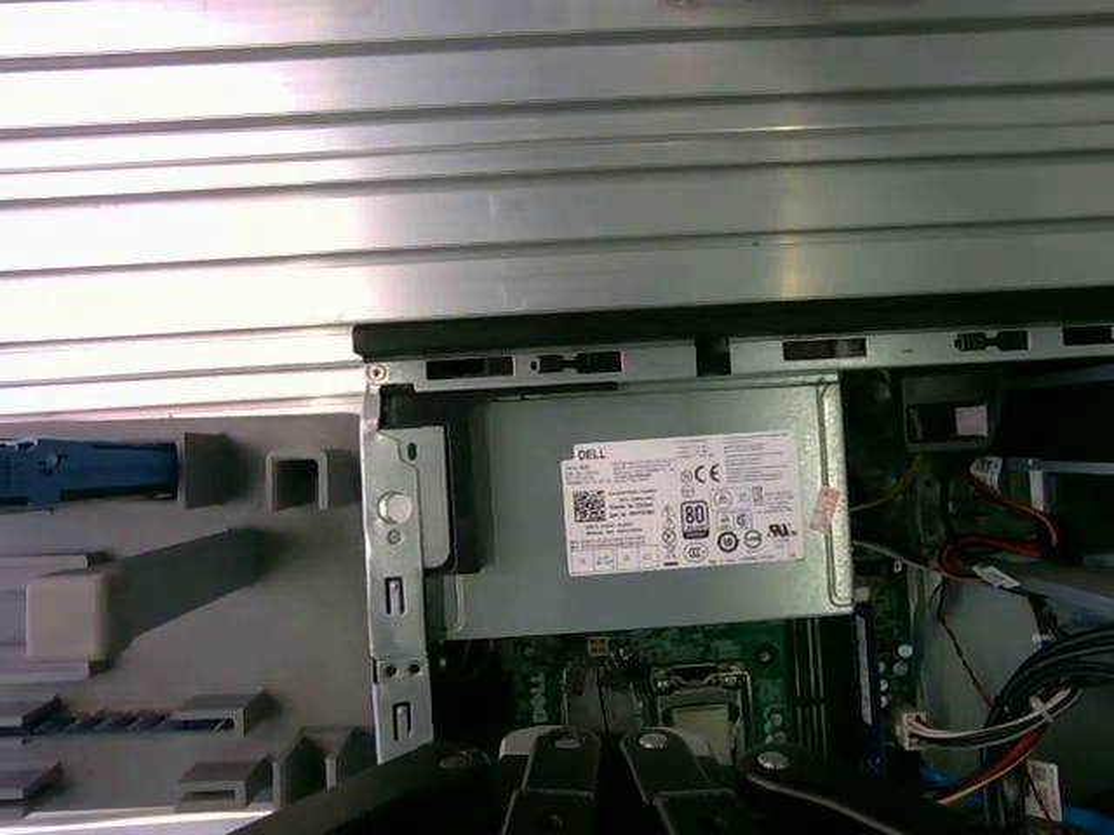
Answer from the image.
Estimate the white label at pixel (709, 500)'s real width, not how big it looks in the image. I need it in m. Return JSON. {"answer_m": 0.041}
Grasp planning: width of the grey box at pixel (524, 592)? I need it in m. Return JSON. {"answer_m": 0.078}
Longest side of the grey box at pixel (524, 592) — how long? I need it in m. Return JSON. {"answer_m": 0.118}
